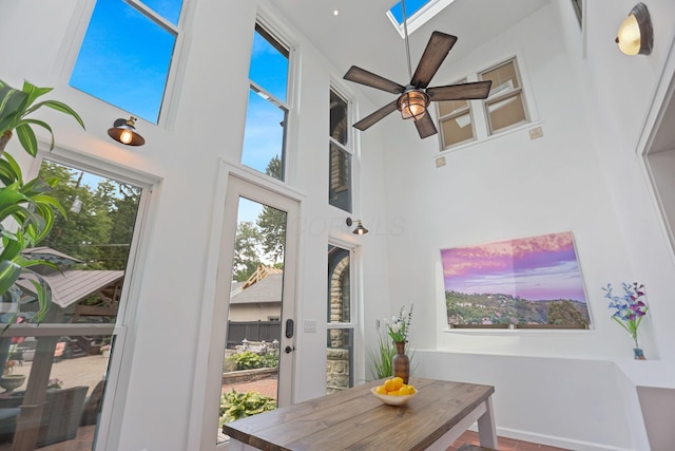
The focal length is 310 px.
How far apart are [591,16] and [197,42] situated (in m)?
3.36

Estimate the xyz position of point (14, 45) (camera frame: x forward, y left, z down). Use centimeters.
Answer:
(187, 194, -108)

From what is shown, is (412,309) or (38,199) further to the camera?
(412,309)

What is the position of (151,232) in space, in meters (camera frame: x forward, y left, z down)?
(2.25, 1.35, 0.05)

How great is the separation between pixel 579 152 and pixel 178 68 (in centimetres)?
442

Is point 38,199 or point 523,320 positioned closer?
point 38,199

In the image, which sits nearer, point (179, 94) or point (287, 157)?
point (179, 94)

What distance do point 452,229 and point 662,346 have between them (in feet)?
7.63

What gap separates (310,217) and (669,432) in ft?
10.9

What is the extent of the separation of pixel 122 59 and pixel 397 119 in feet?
13.7

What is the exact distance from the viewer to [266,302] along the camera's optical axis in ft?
9.96

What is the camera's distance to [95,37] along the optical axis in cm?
226

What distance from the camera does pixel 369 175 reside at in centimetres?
506

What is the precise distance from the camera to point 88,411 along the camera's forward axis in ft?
6.30

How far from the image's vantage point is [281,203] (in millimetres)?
3381

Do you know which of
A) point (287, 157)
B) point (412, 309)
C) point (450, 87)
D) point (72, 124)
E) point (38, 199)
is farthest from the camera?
point (412, 309)

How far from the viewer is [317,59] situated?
4.41 metres

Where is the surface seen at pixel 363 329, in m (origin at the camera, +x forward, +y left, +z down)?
(4.18, -0.35, 1.39)

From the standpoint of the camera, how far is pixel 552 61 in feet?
13.8

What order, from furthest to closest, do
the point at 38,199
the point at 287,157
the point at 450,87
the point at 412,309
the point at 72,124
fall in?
the point at 412,309 > the point at 287,157 > the point at 450,87 > the point at 72,124 > the point at 38,199

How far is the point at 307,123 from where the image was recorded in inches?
156

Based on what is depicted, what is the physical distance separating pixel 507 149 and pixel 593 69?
1400 millimetres

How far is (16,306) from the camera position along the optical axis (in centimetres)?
169
